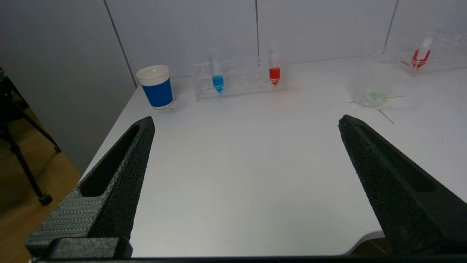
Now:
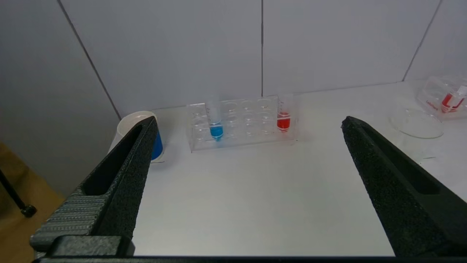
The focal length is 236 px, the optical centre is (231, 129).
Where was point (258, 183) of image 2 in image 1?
[252, 115]
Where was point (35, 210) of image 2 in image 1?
[50, 199]
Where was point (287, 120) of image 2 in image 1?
[278, 71]
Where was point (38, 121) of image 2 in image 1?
[67, 91]
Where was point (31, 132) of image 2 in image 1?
[60, 103]
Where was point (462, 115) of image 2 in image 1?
[431, 68]
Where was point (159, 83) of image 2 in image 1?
[171, 52]
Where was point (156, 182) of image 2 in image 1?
[166, 119]
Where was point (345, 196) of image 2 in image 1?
[325, 120]
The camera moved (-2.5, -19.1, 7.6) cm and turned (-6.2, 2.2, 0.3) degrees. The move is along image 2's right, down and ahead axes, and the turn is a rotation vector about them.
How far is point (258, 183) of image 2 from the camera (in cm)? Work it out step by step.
In image 1: (252, 115)
Lens distortion: small
Corrected for the turn = (252, 115) rotated by (6.2, -2.2, -0.3) degrees = (243, 89)
Disparity in y = 89 − 183 = -94 px
Pixels from centre = 89 − 129 = -40 px
Depth = (focal length × move down − pixels from centre × move ahead) / disparity = (236 × (-19.1) − (-40) × 7.6) / (-94) = (-4507.6 − (-304)) / (-94) = -4203.6 / (-94) = 44.7 cm
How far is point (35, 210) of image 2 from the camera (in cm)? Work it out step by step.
In image 1: (50, 199)
Lens distortion: small
Corrected for the turn = (50, 199) rotated by (6.2, -2.2, -0.3) degrees = (41, 175)
Disparity in y = 175 − 210 = -35 px
Pixels from centre = 175 − 129 = 46 px
Depth = (focal length × move down − pixels from centre × move ahead) / disparity = (236 × (-19.1) − 46 × 7.6) / (-35) = (-4507.6 − 349.6) / (-35) = -4857.2 / (-35) = 138.8 cm
